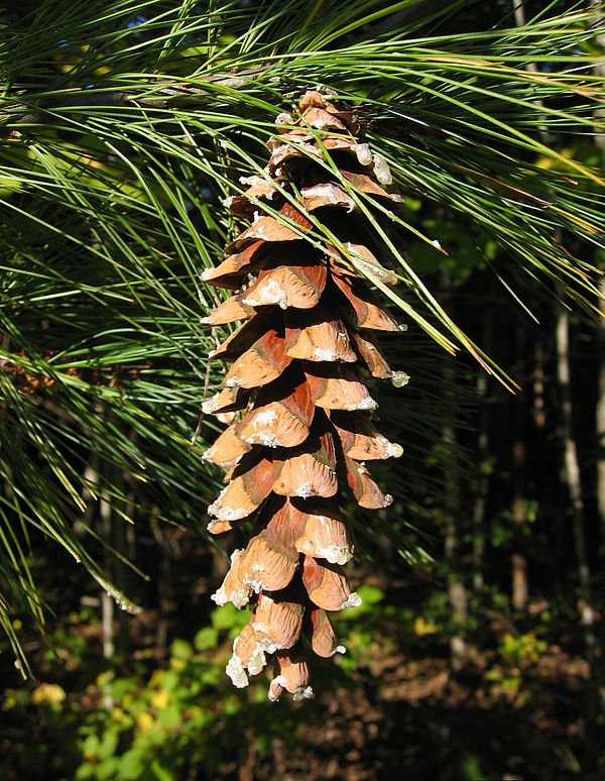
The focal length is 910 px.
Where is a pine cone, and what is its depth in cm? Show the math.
Pixel: (297, 389)
Edges: (272, 697), (313, 92)
Span in pixels = sqrt((313 - 272)^2 + (697 - 92)^2) = 606 px
True span ≈ 13.8 cm
Distance from the camera = focal length * true span / span in pixels = 910 * 13.8 / 606 = 20.7 cm
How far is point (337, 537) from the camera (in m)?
0.20
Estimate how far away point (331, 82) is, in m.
0.21
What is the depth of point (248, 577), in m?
0.20
